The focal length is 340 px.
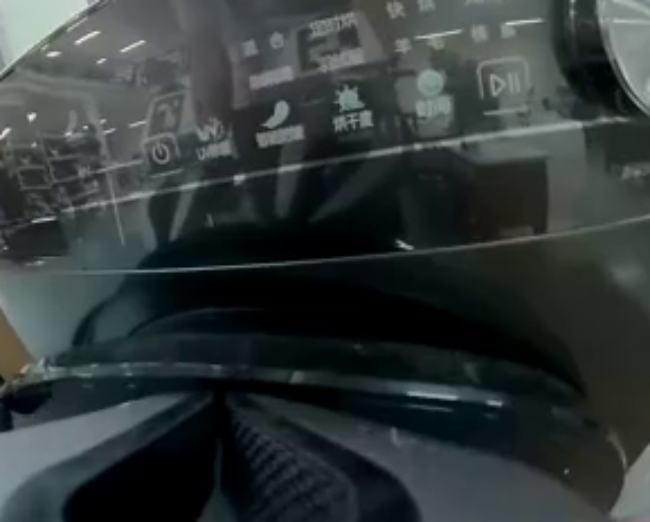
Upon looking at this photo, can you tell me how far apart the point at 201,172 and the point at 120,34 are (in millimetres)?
68

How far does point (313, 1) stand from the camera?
9.6 centimetres

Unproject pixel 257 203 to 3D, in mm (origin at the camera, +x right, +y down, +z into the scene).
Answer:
(-27, -23, 135)

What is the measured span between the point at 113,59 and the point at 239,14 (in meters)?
0.059

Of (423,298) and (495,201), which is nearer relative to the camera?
(495,201)

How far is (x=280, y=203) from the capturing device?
0.134m

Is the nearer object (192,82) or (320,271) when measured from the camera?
(192,82)

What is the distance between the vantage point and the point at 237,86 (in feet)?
0.366

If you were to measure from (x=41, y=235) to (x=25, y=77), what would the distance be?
10.2 centimetres

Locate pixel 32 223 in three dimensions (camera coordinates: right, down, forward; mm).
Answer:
(-185, -21, 164)

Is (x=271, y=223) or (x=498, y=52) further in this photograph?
(x=271, y=223)

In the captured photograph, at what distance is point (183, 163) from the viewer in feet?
0.422

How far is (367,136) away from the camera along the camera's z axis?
0.118 m

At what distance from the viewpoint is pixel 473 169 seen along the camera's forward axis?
0.121 m

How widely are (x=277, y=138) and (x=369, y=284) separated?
2.83 inches

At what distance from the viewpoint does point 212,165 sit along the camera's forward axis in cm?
12.8

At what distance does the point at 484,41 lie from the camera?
0.099 meters
